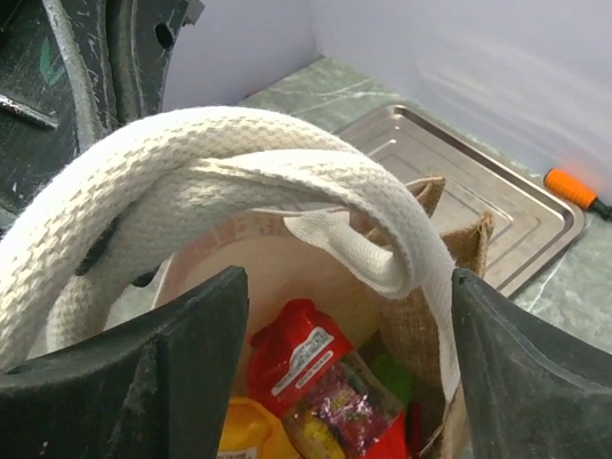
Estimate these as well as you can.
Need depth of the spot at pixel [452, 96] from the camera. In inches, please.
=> 26.7in
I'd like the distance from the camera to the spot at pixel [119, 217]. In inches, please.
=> 3.9in
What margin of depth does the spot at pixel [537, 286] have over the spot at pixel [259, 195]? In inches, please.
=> 16.1in
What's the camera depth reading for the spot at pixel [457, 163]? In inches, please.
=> 25.6in
